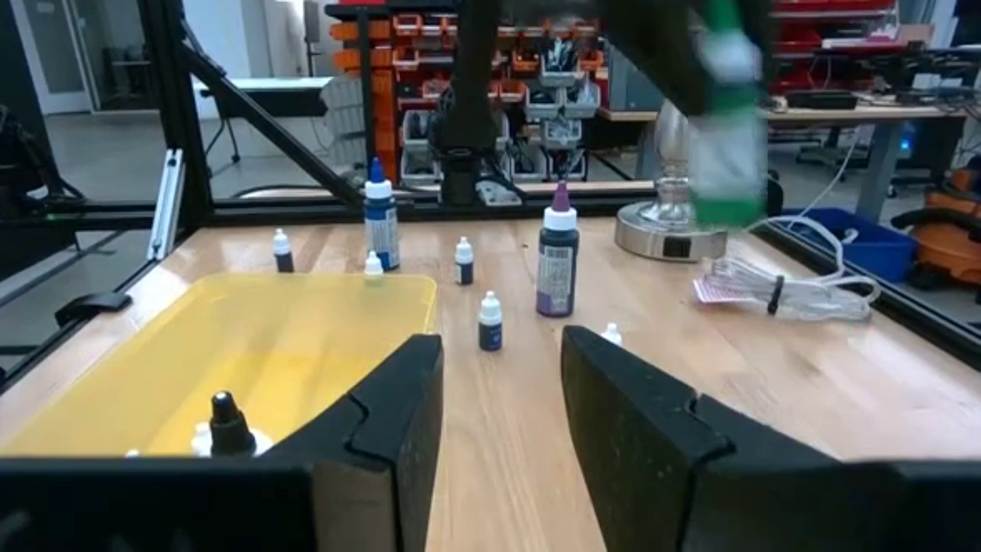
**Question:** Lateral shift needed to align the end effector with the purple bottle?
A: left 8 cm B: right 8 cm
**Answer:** B

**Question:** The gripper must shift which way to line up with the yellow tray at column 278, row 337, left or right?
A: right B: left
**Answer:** B

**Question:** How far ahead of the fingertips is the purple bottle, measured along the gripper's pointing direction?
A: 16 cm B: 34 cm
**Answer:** B

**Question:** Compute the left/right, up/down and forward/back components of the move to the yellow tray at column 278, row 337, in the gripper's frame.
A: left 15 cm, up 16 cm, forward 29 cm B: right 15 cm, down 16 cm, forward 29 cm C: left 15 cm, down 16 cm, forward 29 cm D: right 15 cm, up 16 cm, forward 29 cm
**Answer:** C

